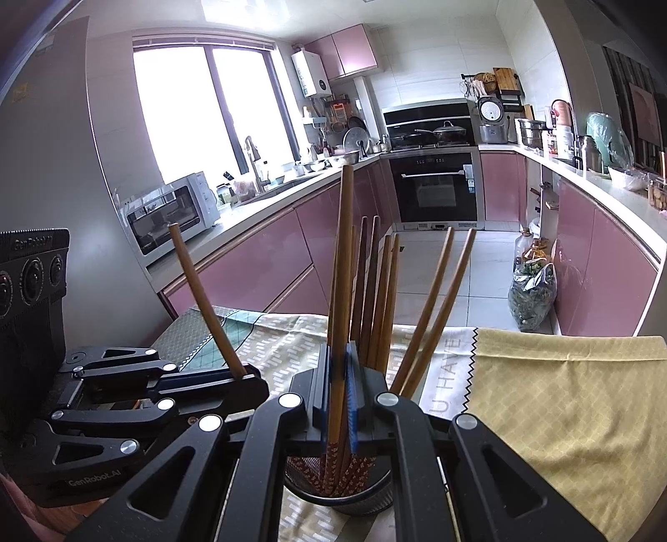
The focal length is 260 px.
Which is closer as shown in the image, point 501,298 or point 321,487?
point 321,487

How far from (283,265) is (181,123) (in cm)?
120.5

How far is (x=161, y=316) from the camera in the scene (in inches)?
21.84

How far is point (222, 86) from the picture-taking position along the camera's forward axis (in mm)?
1341

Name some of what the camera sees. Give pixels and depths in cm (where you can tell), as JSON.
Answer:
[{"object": "yellow cloth", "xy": [563, 396]}, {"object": "holder", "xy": [338, 502], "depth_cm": 10.3}]

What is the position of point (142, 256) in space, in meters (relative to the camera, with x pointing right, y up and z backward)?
(-0.695, 0.119, -0.733)

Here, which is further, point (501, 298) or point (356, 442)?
point (501, 298)

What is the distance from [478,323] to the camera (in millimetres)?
1205

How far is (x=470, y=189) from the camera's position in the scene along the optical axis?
73.93 inches

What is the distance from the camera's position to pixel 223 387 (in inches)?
3.95

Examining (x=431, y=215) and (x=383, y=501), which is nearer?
(x=383, y=501)

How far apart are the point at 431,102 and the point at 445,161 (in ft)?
2.401

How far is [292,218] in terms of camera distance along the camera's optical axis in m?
1.148

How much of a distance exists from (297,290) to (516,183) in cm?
198.1

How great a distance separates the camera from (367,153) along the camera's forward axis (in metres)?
2.145

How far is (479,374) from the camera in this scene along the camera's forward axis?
23.6 centimetres

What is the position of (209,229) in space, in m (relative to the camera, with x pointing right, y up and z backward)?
(-0.535, 0.255, -0.979)

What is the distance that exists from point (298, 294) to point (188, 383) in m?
1.111
